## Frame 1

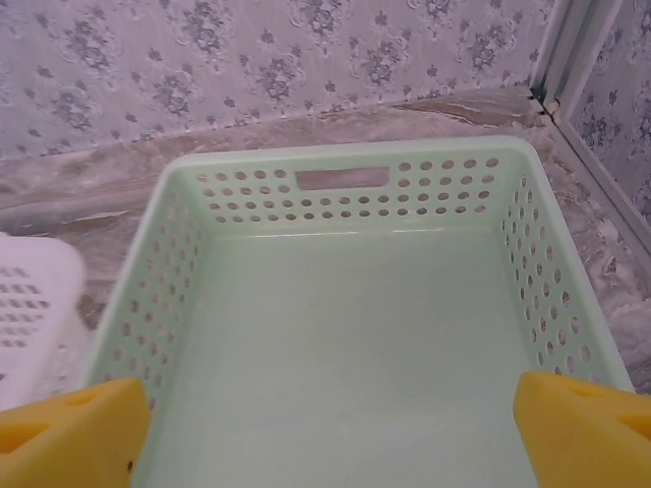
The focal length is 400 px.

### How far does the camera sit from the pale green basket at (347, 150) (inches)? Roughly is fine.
11 inches

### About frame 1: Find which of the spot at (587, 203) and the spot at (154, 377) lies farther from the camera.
the spot at (587, 203)

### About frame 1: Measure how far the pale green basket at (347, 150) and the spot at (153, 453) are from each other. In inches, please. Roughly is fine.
9 inches

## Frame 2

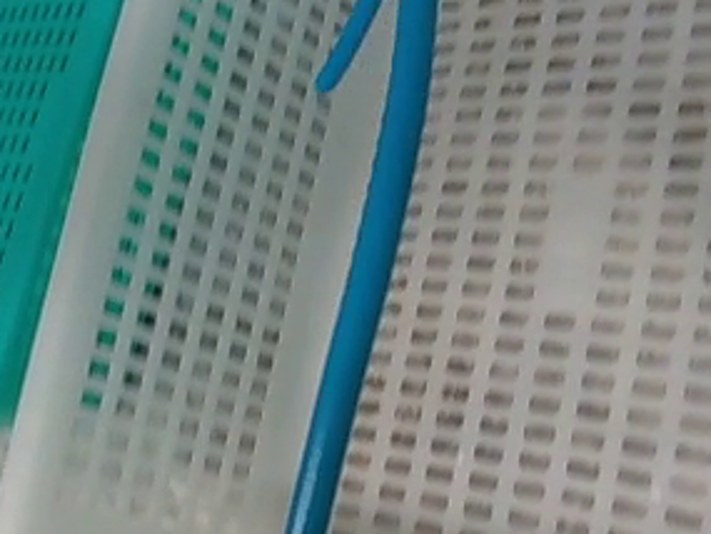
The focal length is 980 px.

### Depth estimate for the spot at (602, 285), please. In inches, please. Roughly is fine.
13 inches

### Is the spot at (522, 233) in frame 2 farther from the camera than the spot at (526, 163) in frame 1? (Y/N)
Y

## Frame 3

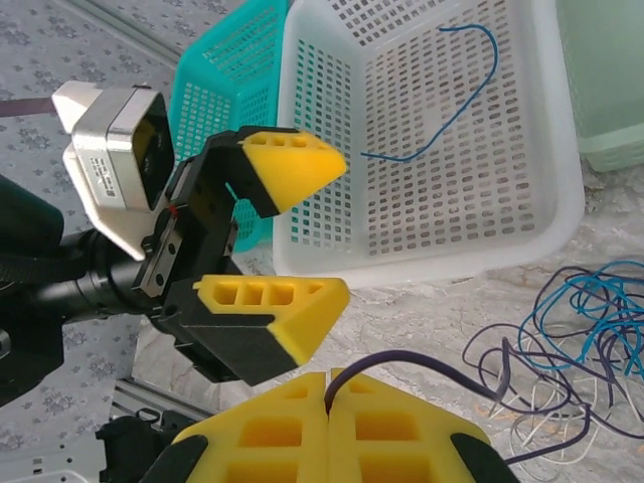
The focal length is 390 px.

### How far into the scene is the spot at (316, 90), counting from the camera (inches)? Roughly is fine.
18 inches

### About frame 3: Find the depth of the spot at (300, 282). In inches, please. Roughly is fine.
7 inches

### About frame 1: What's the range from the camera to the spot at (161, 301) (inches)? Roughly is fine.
10 inches

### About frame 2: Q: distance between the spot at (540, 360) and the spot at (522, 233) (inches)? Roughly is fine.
2 inches

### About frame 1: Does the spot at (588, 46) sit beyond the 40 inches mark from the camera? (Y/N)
N

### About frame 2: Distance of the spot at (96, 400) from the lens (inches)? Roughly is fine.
12 inches

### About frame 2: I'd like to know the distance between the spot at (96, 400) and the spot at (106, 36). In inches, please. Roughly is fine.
5 inches

